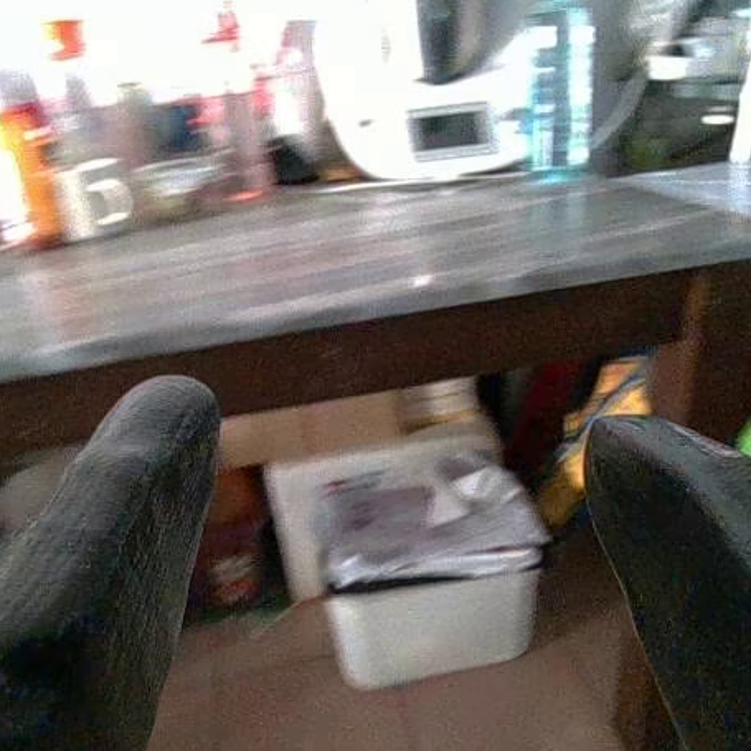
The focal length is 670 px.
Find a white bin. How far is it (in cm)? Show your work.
Location: (405, 634)
Opposite edges: (334, 644), (532, 618)
Size in pixels = sqrt((532 - 334)**2 + (644 - 618)**2) = 200 px
Real size ~ 30.6 cm
Depth = focal length * real size / size in pixels = 670 * 30.6 / 200 = 102.5 cm
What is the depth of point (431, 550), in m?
0.94
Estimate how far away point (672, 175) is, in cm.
84.3
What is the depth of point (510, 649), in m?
1.07
